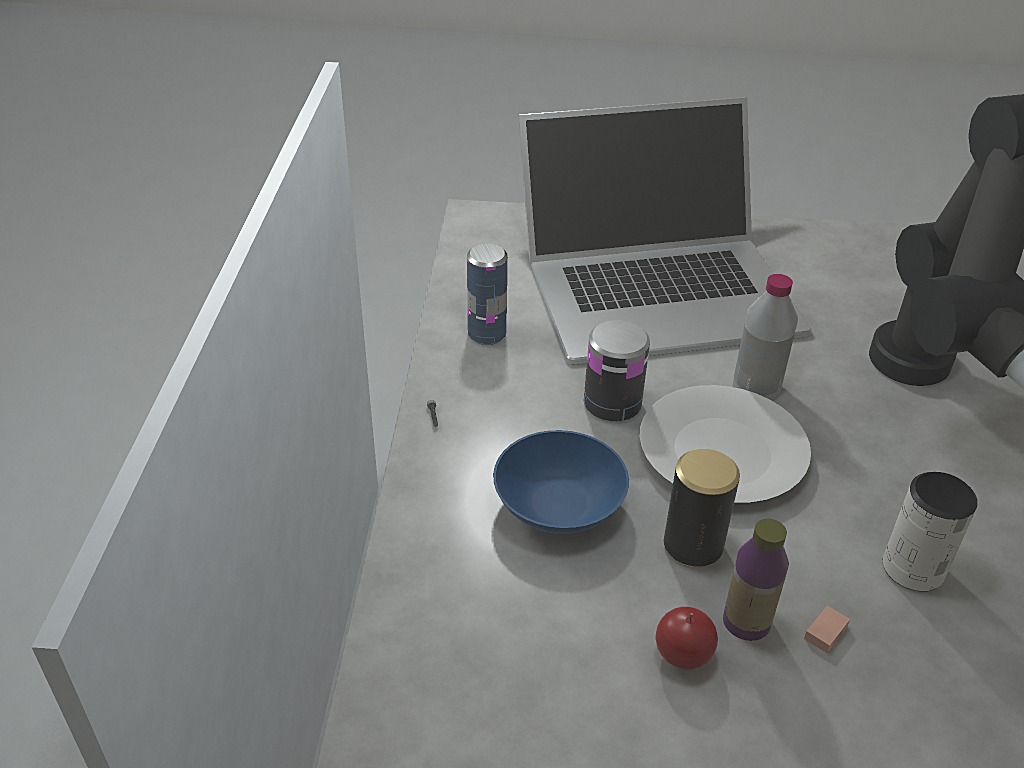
Is the bottle at <757, 582> nearer the camera than the can at <487, 293> is?
Yes.
Range to the plate at <732, 432>?
130 cm.
How much distance separates the camera from the surface at <647, 93>?
365 cm.
